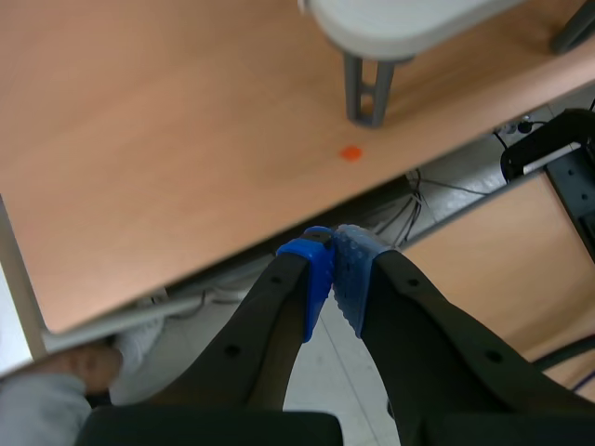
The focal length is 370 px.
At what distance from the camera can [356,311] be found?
0.376 feet

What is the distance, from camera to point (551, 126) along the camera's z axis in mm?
430

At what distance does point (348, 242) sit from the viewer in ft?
0.388

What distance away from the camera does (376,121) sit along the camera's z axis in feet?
1.434

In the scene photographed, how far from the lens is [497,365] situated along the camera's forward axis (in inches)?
2.51

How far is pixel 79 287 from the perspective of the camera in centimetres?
50.2

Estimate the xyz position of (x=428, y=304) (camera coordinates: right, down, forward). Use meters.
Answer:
(0.028, 0.017, 0.081)

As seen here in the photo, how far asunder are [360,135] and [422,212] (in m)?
0.764

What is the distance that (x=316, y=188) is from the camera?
1.543 feet

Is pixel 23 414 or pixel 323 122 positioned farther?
pixel 23 414

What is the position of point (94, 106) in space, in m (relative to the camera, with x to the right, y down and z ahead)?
(-0.292, -0.176, 0.514)

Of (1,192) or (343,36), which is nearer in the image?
(343,36)

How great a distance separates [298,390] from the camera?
1.188 metres

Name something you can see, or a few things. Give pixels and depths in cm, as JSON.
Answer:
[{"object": "table leg", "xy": [367, 89], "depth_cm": 38.3}]

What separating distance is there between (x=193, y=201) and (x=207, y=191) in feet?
0.075

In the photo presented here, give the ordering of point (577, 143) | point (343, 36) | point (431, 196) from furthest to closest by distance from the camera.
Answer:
point (431, 196) → point (577, 143) → point (343, 36)

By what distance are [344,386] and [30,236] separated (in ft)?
3.188

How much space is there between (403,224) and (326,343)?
18.05 inches
